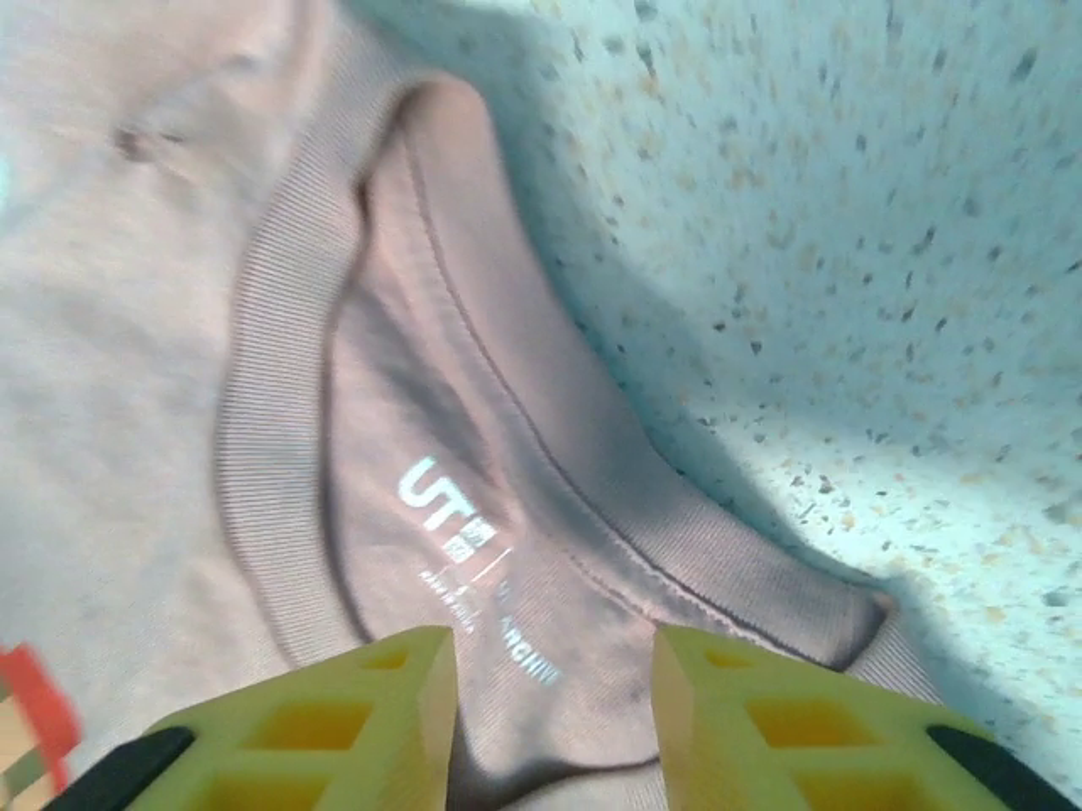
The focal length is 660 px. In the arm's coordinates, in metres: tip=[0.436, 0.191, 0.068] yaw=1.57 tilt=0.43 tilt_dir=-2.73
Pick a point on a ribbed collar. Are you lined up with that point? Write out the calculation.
Ribbed collar: at (271, 457)
Spot straight below the gripper: (592, 562)
Offset right in the picture ~ -0.072 m
Offset up in the picture ~ 0.021 m
Picture right, in the arm's axes = (cos(yaw), sin(yaw)) = (cos(1.57), sin(1.57)) = (0.001, 1.000)
Picture up, in the arm's axes = (-sin(yaw), cos(yaw)) = (-1.000, 0.001)
Move = offset right * picture right + offset up * picture up = -0.072 * (0.001, 1.000) + 0.021 * (-1.000, 0.001) = (-0.021, -0.072) m
New position = tip + move = (0.436, 0.191) + (-0.021, -0.072) = (0.415, 0.119) m
Distance to move = sqrt((-0.021)**2 + (-0.072)**2) = 0.075 m
Lined up (within 0.02 m)? 0.075 >= 0.02, so no
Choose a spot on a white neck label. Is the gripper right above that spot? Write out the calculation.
White neck label: at (457, 516)
Spot straight below the gripper: (592, 562)
Offset right in the picture ~ -0.030 m
Offset up in the picture ~ 0.008 m
Picture right, in the arm's axes = (cos(yaw), sin(yaw)) = (cos(1.57), sin(1.57)) = (0.001, 1.000)
Picture up, in the arm's axes = (-sin(yaw), cos(yaw)) = (-1.000, 0.001)
Move = offset right * picture right + offset up * picture up = -0.030 * (0.001, 1.000) + 0.008 * (-1.000, 0.001) = (-0.008, -0.030) m
New position = tip + move = (0.436, 0.191) + (-0.008, -0.030) = (0.428, 0.161) m
Distance to move = sqrt((-0.008)**2 + (-0.030)**2) = 0.031 m
Lined up (within 0.02 m)? 0.031 >= 0.02, so no
